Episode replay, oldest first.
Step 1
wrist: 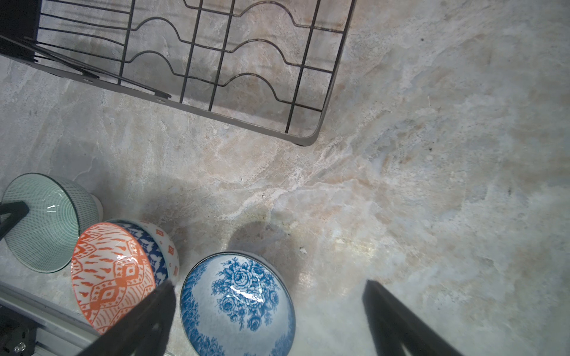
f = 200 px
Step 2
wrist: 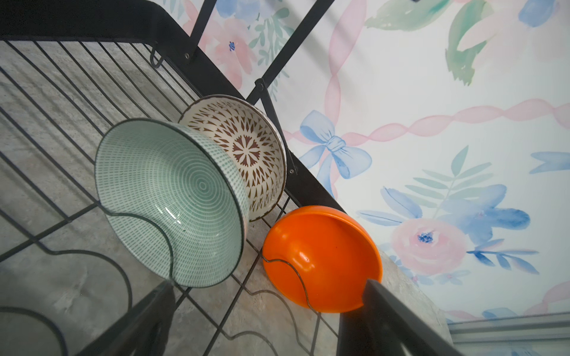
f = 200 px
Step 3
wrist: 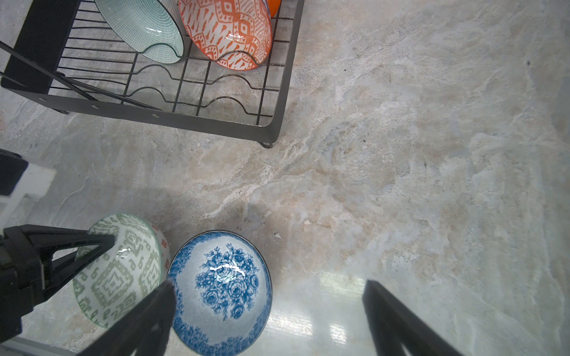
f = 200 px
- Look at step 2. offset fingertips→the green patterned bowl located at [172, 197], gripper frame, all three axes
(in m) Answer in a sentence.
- The end effector reaches the green patterned bowl located at [172, 197] with its fingertips after moving 0.077 m left, 0.001 m up and 0.078 m forward.
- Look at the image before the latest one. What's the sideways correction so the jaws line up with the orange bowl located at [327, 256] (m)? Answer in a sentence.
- The TCP must translate sideways to align with the orange bowl located at [327, 256], by 0.062 m right.
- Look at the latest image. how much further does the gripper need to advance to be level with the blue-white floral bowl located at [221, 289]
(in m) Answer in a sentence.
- Along the gripper's pointing direction, the blue-white floral bowl located at [221, 289] lies ahead of the fingertips by 0.105 m.
